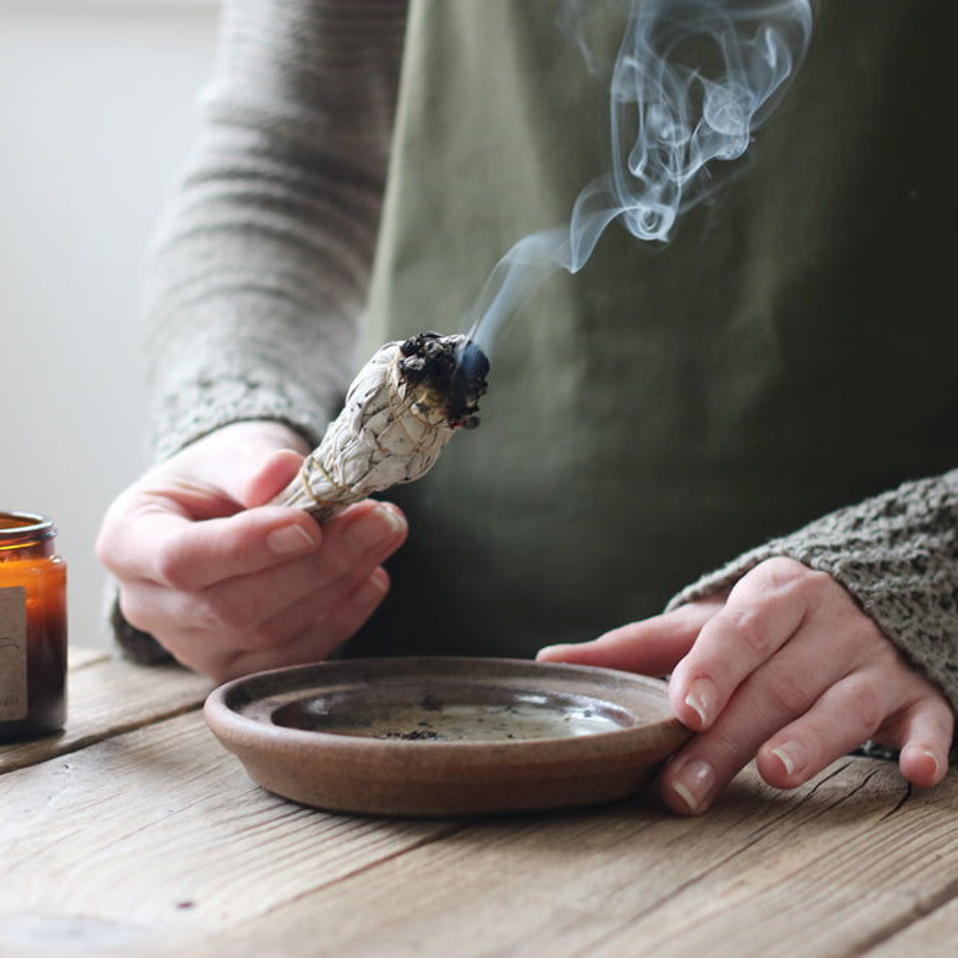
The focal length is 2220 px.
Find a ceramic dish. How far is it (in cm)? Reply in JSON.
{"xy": [447, 732], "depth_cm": 71.0}
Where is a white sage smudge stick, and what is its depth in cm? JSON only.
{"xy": [391, 423], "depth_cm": 71.0}
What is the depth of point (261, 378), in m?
0.939
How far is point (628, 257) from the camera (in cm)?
89.4
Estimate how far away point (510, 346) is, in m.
0.922
